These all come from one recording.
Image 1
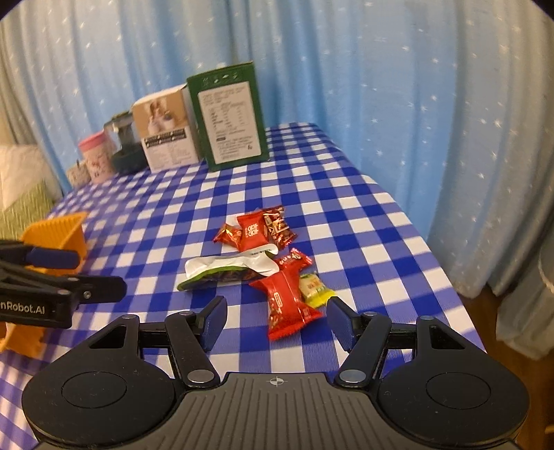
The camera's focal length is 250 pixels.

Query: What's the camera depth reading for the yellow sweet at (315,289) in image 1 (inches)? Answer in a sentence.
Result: Relative to the camera, the yellow sweet at (315,289) in image 1 sits at a depth of 9.7in.
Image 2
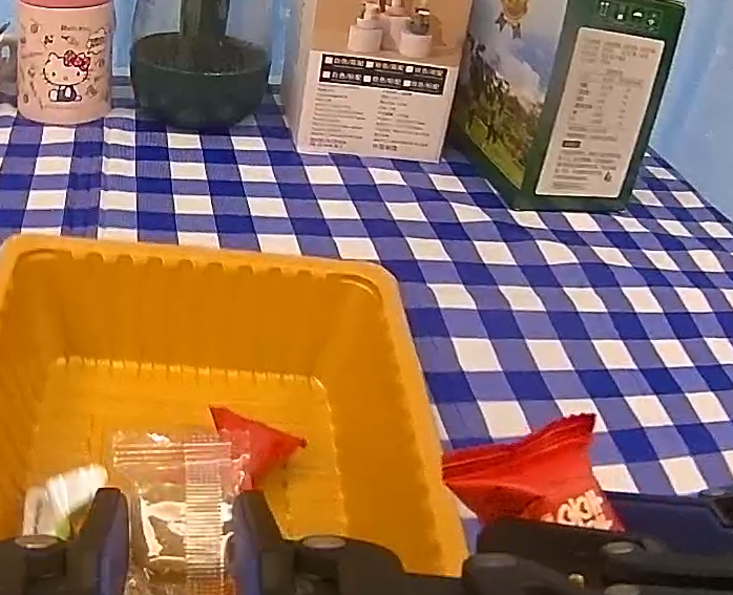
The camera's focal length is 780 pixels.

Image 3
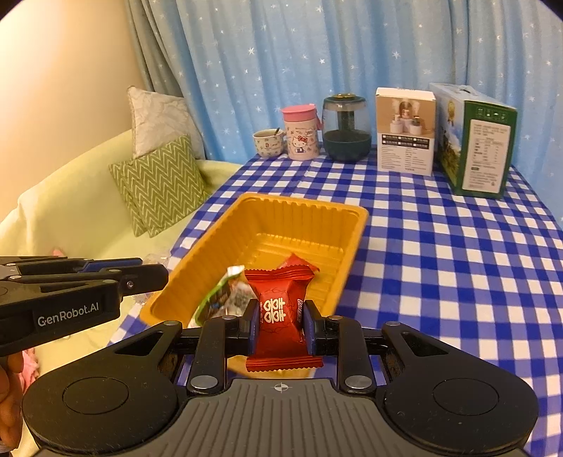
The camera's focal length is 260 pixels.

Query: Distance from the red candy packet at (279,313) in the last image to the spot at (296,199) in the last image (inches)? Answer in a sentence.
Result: The estimated distance from the red candy packet at (279,313) in the last image to the spot at (296,199) in the last image is 12.0in.
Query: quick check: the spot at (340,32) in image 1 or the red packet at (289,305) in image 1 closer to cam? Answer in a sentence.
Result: Comparing how far the spot at (340,32) in image 1 and the red packet at (289,305) in image 1 are from the camera, the nearer is the red packet at (289,305) in image 1.
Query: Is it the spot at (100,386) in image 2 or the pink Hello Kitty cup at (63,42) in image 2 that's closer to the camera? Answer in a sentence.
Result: Out of the spot at (100,386) in image 2 and the pink Hello Kitty cup at (63,42) in image 2, closest to the camera is the spot at (100,386) in image 2.
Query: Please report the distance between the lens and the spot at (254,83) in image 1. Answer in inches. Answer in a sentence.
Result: The picture puts the spot at (254,83) in image 1 at a depth of 16.2in.
